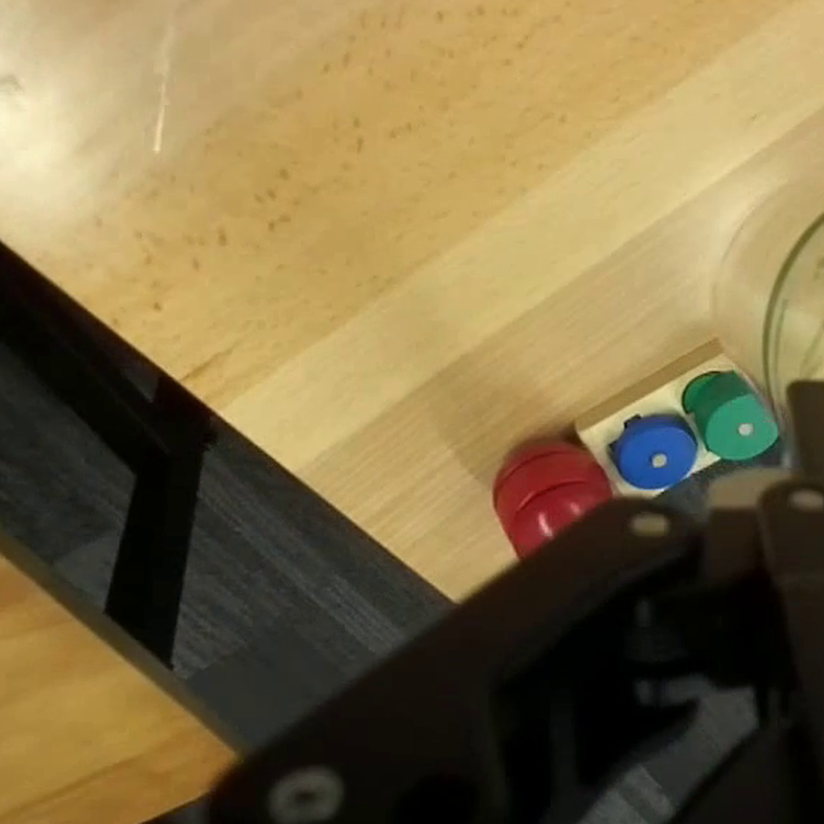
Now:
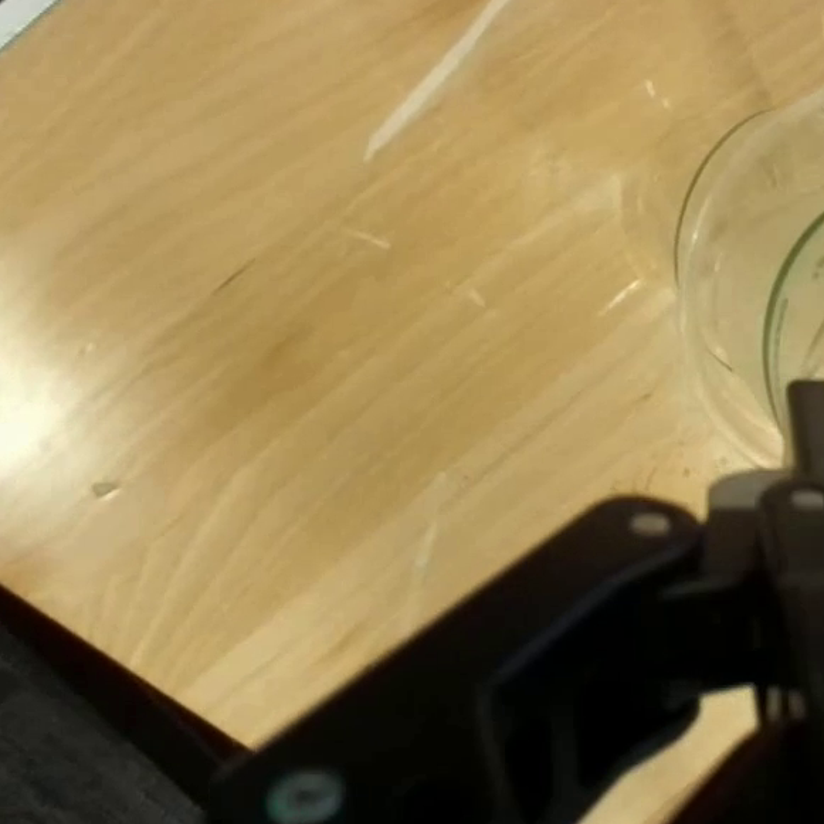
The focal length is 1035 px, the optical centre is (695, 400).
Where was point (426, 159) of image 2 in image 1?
out of view
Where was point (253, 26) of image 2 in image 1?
out of view
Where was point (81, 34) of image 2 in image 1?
out of view
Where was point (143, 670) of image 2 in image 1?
out of view
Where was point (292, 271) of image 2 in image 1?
out of view
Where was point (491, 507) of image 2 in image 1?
[230, 19]
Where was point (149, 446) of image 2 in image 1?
out of view
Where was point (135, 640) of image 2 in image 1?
out of view
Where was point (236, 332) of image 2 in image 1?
out of view
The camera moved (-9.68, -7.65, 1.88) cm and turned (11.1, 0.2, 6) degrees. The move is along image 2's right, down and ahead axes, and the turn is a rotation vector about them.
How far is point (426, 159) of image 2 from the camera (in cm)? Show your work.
Match in image 1: out of view, so can't triangulate
Depth by eye ≈ 29.3 cm
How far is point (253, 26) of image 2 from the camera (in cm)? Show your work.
Match in image 1: out of view, so can't triangulate
Depth by eye ≈ 26.8 cm
